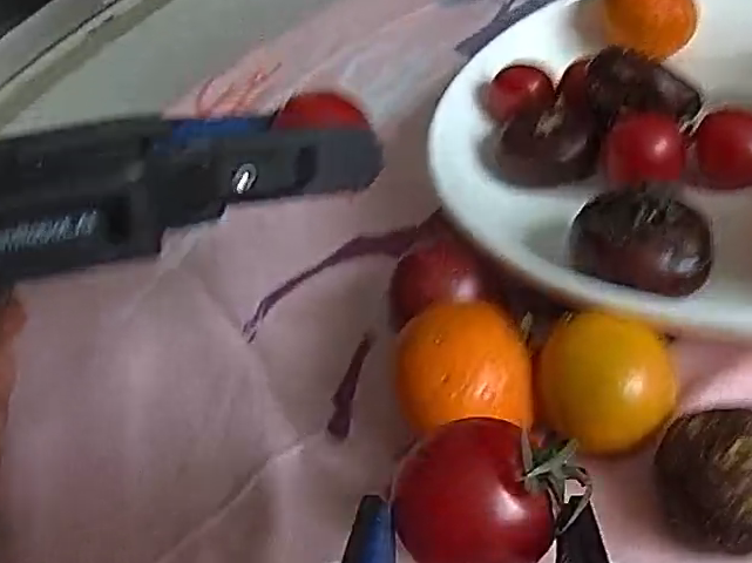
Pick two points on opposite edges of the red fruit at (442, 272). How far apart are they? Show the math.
Actual span ≈ 3.1 cm
Opposite edges: (388, 289), (481, 260)
Span in the image = √((481 - 388)² + (289 - 260)²) = 97 px
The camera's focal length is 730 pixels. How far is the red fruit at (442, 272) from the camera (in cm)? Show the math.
Depth = focal length × actual span / span in the image = 730 × 3.1 / 97 = 23.3 cm
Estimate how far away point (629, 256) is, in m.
0.207
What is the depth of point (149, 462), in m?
0.250
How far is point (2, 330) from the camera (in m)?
0.178
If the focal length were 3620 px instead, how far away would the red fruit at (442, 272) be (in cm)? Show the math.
Depth = focal length × actual span / span in the image = 3620 × 3.1 / 97 = 115.7 cm
